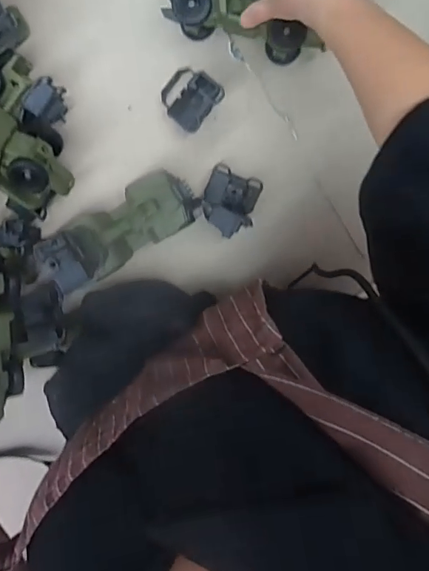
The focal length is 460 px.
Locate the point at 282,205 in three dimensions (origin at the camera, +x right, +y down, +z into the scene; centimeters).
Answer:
(9.0, -10.5, 61.2)

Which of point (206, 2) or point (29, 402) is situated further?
point (29, 402)

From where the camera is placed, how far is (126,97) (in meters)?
0.625

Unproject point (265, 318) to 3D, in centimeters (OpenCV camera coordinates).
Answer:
(3.1, 2.0, 27.8)

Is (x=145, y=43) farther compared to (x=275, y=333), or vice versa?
(x=145, y=43)

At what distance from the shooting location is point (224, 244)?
0.628 m

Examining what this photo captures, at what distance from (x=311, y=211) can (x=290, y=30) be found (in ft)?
0.690

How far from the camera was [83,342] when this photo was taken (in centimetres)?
60.3

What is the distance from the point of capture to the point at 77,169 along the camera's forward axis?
0.639m

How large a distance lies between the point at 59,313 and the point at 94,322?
0.152ft

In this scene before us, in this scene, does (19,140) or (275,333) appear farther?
(19,140)

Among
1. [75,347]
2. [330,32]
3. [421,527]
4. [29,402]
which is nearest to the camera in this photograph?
[421,527]

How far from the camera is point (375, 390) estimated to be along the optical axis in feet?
0.698

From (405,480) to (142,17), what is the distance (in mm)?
631

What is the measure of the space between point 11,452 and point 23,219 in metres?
0.370

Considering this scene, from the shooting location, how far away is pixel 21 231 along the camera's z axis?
0.592 meters

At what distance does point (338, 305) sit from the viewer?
28.1cm

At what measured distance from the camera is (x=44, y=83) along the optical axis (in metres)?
0.557

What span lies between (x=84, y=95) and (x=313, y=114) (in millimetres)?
306

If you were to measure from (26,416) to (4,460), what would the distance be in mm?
73

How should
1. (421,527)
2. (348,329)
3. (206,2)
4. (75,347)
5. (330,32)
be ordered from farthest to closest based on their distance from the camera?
(75,347) → (206,2) → (330,32) → (348,329) → (421,527)

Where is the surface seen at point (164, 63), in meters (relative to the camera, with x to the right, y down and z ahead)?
(-0.066, -0.295, 0.616)

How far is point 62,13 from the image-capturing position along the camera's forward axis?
0.608 m
